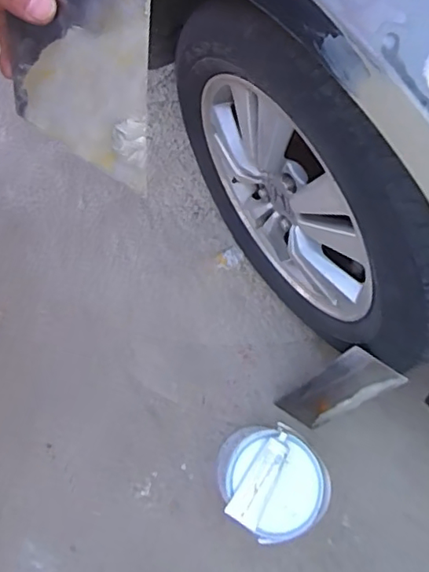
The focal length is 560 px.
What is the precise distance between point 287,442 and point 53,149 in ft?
2.516

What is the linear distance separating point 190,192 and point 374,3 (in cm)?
79.7

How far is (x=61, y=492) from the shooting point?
107.9 centimetres

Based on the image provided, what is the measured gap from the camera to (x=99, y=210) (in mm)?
1170

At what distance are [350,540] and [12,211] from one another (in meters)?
0.909

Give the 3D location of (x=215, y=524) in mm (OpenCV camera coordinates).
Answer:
(-2, 424, 1098)

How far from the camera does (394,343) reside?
2.596 feet

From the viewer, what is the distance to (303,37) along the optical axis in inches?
19.75

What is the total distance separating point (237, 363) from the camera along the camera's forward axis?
45.30 inches

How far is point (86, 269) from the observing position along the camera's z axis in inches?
45.45

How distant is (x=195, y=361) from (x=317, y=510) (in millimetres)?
335

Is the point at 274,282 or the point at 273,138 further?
the point at 274,282

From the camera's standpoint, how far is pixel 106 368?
1126mm

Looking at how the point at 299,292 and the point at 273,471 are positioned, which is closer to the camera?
the point at 273,471

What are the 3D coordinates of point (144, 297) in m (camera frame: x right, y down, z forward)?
(-0.146, 0.019, 1.157)

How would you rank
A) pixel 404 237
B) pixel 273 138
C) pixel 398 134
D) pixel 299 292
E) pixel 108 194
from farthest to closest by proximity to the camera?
pixel 108 194
pixel 299 292
pixel 273 138
pixel 404 237
pixel 398 134

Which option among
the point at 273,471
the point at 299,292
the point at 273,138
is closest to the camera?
the point at 273,138

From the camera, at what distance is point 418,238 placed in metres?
0.645

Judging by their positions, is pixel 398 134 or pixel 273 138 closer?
pixel 398 134

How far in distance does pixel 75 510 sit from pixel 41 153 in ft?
2.353

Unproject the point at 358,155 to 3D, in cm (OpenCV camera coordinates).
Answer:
(17.1, -15.6, 66.1)

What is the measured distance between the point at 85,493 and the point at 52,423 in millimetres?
137

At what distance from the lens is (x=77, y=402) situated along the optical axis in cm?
110.5
